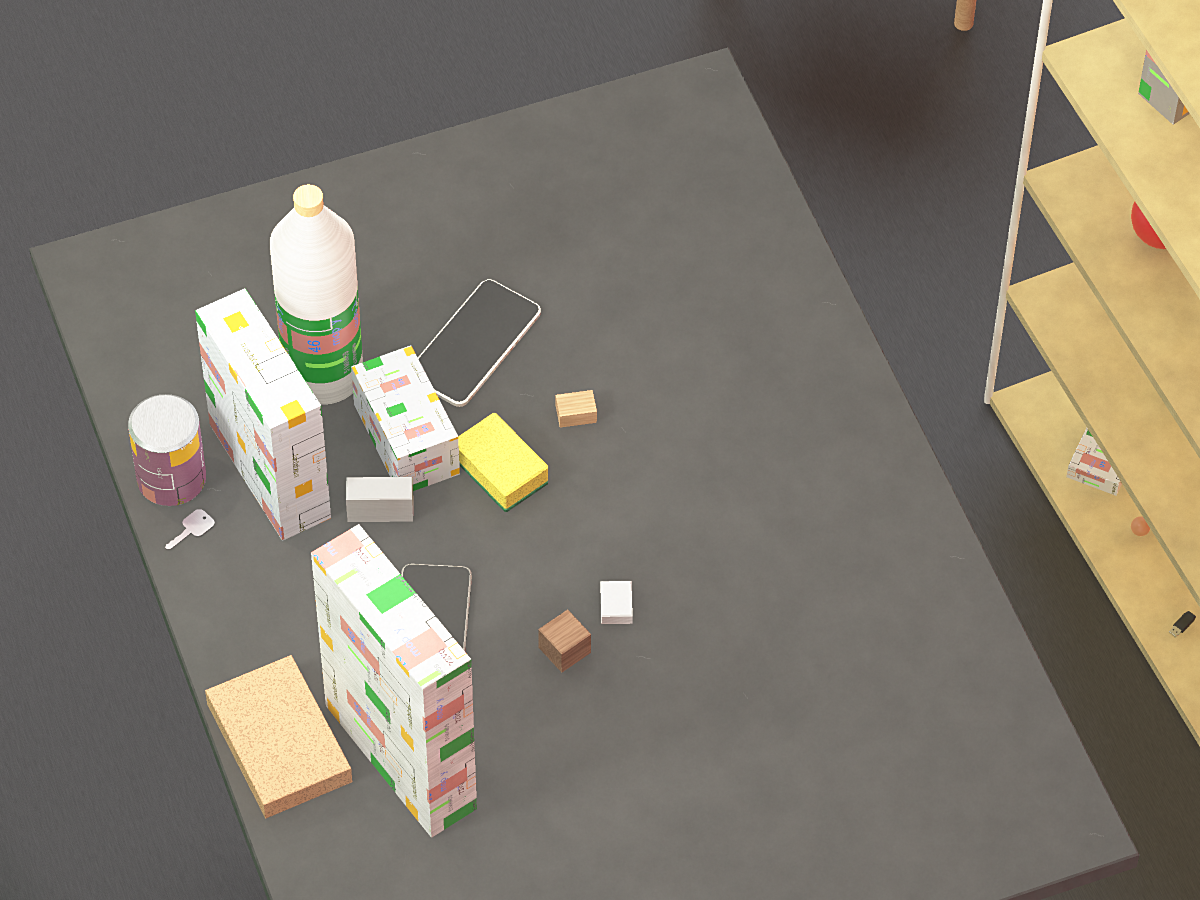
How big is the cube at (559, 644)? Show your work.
Actual size ≈ 4.9 cm
Edges: (545, 654), (584, 627)
Apparent size = √((584 − 545)² + (654 − 627)²) = 47 px
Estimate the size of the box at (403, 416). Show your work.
Actual size ≈ 14.8 cm
Edges: (374, 358), (436, 481)
Apparent size = √((436 − 374)² + (481 − 358)²) = 138 px
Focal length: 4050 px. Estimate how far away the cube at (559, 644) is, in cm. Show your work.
Depth = focal length × actual size / apparent size = 4050 × 4.9 / 47 = 422.2 cm
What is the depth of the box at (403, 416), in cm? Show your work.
Depth = focal length × actual size / apparent size = 4050 × 14.8 / 138 = 434.3 cm
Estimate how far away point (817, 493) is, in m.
4.32
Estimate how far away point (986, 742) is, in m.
4.15
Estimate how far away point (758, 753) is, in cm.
414.4
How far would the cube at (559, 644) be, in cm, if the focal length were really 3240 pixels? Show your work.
Depth = focal length × actual size / apparent size = 3240 × 4.9 / 47 = 337.8 cm
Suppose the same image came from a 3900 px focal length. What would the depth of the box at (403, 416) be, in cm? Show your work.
Depth = focal length × actual size / apparent size = 3900 × 14.8 / 138 = 418.3 cm
